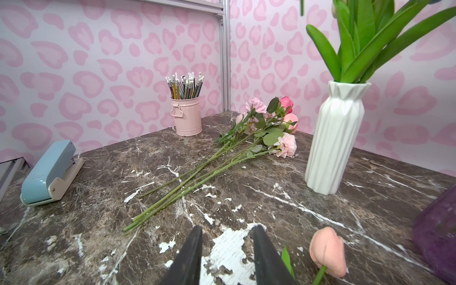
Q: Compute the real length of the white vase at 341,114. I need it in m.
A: 0.179 meters
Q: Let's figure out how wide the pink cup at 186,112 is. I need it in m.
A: 0.086 meters
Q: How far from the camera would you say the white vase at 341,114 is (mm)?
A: 234 millimeters
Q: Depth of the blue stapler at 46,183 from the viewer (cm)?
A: 28.1 centimeters
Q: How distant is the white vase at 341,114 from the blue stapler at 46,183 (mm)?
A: 500 millimeters
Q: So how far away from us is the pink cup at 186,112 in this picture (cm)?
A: 50.3 centimeters
